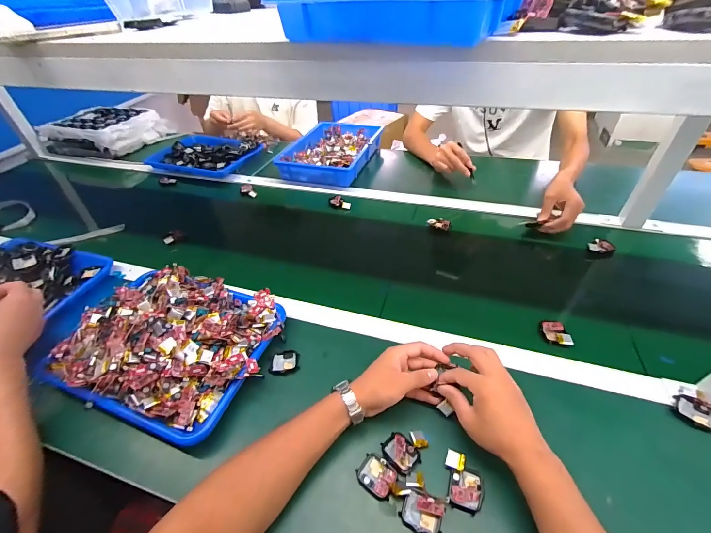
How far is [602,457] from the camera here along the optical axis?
44.9 centimetres

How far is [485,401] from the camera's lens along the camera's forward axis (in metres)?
0.378

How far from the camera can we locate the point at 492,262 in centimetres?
83.8

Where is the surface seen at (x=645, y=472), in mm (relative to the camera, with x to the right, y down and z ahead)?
(363, 259, 414)

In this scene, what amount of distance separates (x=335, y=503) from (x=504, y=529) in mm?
188

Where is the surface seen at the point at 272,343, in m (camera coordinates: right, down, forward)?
(-0.134, 0.125, 0.537)

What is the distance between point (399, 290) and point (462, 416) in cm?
46.3

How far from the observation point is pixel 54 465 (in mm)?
456

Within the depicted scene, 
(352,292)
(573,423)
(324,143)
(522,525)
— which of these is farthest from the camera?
(324,143)

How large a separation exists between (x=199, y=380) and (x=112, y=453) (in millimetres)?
174

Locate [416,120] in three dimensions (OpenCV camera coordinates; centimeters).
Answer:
(19.9, -47.9, 108.2)

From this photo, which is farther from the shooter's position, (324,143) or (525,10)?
(324,143)

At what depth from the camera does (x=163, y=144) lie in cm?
127.1

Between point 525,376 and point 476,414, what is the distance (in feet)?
0.635

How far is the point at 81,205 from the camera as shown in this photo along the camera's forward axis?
1.342 m

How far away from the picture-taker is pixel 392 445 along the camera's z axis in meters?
0.425

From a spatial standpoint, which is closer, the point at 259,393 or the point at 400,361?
the point at 400,361

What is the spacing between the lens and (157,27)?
1.606 feet

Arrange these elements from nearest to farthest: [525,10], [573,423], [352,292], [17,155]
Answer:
[525,10], [573,423], [352,292], [17,155]

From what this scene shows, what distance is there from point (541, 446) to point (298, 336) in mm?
372

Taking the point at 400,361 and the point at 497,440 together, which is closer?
the point at 497,440

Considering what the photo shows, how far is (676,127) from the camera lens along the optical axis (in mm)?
598

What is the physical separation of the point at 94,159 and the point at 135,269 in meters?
0.797
